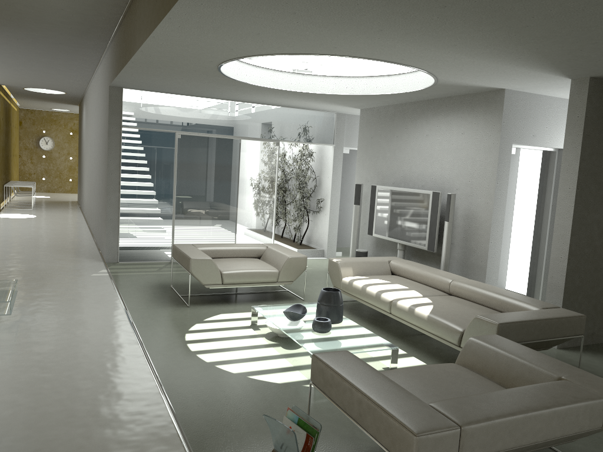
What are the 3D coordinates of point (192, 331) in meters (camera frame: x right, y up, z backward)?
(-1.07, -1.03, -5.14)

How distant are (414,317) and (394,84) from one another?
3274 mm

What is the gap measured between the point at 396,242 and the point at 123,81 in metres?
4.45

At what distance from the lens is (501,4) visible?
310 centimetres

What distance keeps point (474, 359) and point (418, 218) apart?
3.65m

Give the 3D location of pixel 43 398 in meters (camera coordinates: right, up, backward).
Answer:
(-1.75, -1.17, -3.55)

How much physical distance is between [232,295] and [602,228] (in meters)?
4.25

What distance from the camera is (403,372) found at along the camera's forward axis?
3291 mm

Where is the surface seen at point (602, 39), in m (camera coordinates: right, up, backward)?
(2.14, 1.33, -3.71)

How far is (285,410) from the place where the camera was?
11.8 ft

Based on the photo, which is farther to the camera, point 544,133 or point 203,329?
point 544,133

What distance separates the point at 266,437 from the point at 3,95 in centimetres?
1446

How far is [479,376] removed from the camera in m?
3.32

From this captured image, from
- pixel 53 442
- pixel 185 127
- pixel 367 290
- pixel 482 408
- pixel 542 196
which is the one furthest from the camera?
pixel 185 127

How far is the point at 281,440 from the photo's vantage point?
2890 millimetres

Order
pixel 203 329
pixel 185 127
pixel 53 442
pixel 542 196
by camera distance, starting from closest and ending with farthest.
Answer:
1. pixel 53 442
2. pixel 203 329
3. pixel 542 196
4. pixel 185 127

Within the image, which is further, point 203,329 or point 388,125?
point 388,125

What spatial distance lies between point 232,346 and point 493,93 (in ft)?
13.6

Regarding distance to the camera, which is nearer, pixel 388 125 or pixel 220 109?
pixel 388 125

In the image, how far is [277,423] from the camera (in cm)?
285

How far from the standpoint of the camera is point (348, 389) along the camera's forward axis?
271 cm

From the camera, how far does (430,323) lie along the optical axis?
4699mm

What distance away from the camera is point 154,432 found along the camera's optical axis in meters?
3.19
